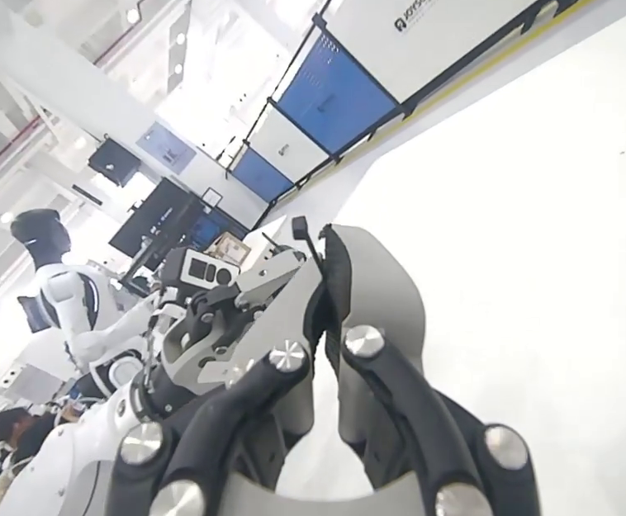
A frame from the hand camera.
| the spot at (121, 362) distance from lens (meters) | 1.64 |
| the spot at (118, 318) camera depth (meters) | 1.65 |
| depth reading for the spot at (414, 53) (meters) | 2.60 |
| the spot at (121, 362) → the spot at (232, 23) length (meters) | 6.52 |
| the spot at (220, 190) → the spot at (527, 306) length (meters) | 5.68 |
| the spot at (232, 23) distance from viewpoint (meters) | 6.39 |
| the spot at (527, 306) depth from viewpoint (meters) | 0.25 |
